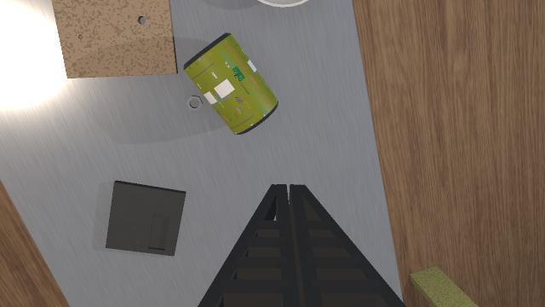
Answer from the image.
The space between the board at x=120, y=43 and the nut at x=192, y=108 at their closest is 3.3 cm.
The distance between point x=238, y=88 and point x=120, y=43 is 16.4 cm.
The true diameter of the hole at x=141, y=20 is 1.0 cm.
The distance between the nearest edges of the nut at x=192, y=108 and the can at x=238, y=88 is 1.6 cm.
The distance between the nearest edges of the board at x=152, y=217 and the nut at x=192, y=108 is 12.3 cm.
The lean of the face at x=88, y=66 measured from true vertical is 90°.
